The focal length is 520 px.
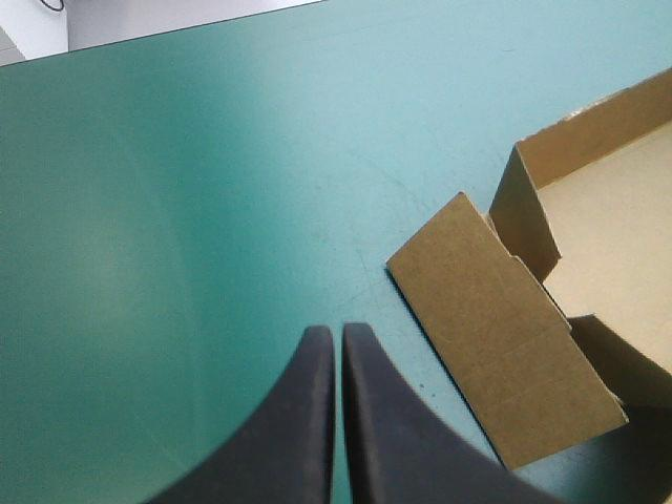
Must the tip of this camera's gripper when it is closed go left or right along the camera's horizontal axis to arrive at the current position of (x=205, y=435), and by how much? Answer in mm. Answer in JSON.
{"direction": "left", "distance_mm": 98}

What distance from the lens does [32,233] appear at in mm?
483

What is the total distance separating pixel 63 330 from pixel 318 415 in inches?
16.86

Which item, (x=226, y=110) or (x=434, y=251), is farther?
(x=226, y=110)

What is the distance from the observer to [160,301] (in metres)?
0.45

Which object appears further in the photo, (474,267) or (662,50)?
(662,50)

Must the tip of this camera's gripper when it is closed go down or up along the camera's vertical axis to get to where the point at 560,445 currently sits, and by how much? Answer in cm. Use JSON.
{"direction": "down", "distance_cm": 11.0}

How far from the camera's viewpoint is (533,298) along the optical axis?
0.33 m

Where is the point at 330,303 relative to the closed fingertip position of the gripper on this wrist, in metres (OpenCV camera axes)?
(-0.003, 0.034, 0.318)

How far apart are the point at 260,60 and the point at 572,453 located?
0.47 meters

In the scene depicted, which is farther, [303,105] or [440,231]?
[303,105]

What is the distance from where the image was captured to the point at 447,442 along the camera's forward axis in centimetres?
7.1

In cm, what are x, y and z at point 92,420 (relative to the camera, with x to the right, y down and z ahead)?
(-18.5, 15.1, 40.7)

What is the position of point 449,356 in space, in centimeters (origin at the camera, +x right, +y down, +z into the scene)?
(9.1, 10.1, 40.2)

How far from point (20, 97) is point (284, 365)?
409 mm

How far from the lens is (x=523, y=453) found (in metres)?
0.36

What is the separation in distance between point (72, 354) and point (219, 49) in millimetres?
345

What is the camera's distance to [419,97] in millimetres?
532

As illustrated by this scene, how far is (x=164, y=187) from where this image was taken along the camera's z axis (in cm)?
49.8

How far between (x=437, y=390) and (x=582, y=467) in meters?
0.11

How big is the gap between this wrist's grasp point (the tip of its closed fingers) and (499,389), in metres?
0.29

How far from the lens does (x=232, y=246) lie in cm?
46.7

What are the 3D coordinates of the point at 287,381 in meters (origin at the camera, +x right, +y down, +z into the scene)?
(-0.008, 0.027, 0.090)

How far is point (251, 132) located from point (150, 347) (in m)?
0.23

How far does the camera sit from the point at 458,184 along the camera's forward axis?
1.586ft
